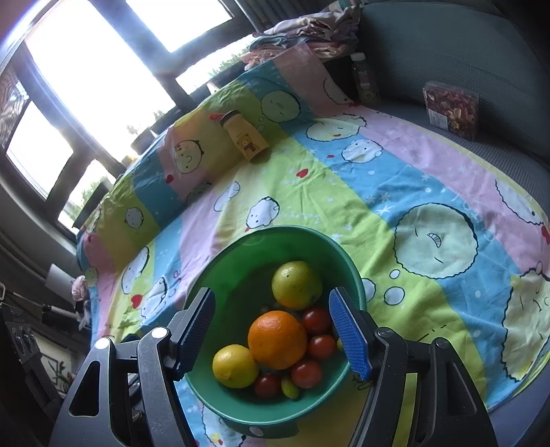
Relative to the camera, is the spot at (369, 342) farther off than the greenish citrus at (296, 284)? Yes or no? no
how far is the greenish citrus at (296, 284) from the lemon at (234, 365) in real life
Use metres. 0.106 m
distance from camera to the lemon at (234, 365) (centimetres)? 18.2 cm
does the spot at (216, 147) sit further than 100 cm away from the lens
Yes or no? no
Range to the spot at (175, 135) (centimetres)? 49.7 cm
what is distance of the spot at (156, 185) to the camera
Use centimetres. 55.2 cm
